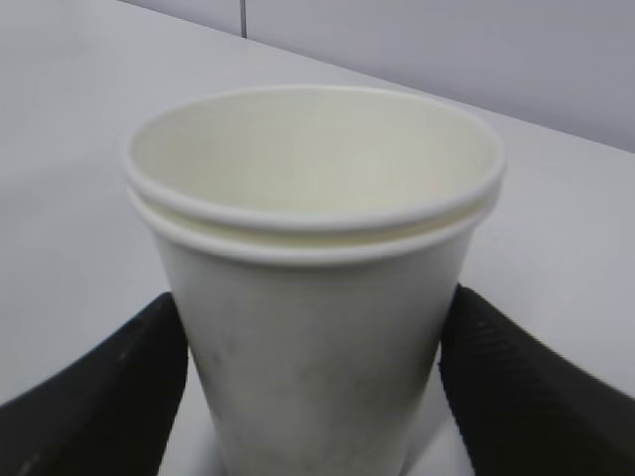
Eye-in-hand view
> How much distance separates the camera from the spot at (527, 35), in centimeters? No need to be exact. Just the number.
32
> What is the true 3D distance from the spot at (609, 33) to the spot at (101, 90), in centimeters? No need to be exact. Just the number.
34
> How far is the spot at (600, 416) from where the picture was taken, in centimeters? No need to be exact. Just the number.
7
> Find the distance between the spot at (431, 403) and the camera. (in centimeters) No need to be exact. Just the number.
15
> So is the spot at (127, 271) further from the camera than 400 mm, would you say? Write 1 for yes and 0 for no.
0
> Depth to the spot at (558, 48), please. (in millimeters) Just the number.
310
